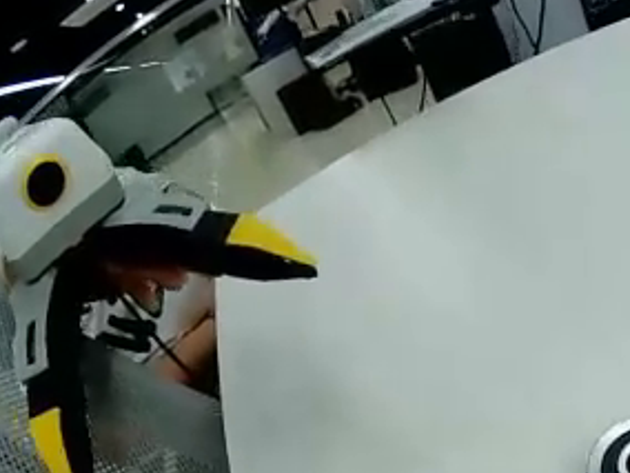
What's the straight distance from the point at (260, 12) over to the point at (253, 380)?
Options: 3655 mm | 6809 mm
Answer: 3655 mm
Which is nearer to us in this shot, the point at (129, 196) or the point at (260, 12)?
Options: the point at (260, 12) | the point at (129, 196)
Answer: the point at (129, 196)
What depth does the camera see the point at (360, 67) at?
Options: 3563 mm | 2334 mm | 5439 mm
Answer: 3563 mm
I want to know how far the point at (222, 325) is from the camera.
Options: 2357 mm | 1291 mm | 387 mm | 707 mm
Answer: 387 mm
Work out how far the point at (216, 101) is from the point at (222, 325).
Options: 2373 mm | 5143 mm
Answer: 5143 mm
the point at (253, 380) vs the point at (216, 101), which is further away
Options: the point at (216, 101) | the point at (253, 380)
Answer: the point at (216, 101)
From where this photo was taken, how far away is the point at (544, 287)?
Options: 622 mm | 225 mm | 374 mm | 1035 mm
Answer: 225 mm
